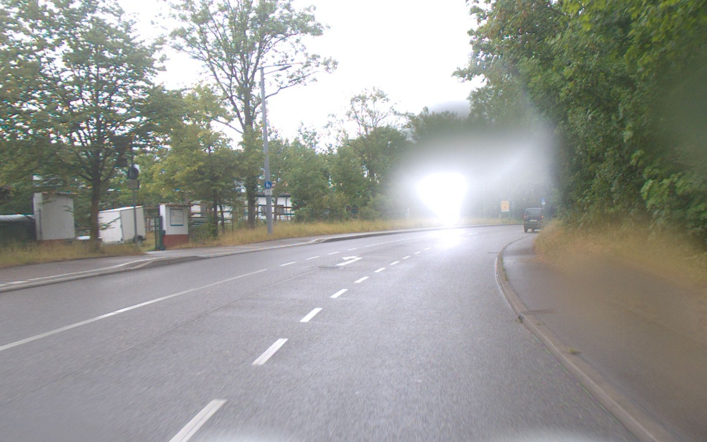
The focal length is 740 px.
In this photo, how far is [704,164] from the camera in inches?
408

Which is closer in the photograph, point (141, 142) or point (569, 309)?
point (569, 309)

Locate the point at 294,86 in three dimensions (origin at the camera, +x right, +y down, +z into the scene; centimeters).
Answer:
(-367, -800, 4624)

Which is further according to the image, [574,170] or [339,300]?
[574,170]

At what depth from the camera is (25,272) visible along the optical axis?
674 inches

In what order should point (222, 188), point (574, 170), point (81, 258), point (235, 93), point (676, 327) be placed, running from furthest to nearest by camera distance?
point (235, 93), point (222, 188), point (81, 258), point (574, 170), point (676, 327)

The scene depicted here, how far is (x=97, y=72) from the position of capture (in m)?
24.2

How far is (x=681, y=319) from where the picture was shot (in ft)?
27.7

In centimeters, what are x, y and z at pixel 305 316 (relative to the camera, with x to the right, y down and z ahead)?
(-69, 133, 1093)

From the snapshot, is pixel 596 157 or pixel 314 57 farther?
pixel 314 57

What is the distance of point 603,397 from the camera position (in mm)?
6084

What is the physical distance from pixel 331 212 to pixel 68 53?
3967 centimetres

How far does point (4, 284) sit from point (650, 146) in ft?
39.4

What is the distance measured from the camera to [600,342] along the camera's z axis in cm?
805

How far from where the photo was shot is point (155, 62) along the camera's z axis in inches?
921

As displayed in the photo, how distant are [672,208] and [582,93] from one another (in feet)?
9.01

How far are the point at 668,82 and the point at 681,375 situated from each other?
24.5 feet

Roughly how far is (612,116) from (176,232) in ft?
86.7

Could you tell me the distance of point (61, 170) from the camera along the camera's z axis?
23.2 metres

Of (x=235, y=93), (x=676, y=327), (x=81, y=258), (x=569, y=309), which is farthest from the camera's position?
(x=235, y=93)

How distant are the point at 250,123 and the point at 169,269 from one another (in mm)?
26394

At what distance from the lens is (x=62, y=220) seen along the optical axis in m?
27.4

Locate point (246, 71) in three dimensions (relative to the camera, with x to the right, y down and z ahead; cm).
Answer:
(-597, -799, 4192)
